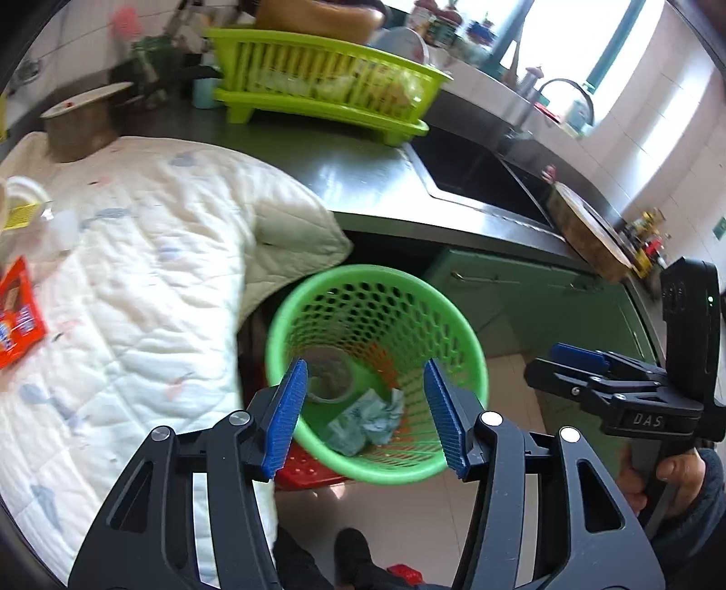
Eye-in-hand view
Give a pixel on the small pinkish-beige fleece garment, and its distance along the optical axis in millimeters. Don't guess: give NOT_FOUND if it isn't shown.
NOT_FOUND
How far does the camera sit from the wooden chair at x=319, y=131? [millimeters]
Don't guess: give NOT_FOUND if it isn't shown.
NOT_FOUND
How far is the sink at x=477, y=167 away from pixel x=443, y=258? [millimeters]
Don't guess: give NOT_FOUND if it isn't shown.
about 575 millimetres
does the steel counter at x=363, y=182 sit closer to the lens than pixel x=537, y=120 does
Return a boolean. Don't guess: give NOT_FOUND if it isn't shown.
true
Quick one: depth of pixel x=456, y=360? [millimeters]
about 376 millimetres
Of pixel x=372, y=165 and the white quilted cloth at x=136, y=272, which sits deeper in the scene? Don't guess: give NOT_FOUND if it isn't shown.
pixel x=372, y=165
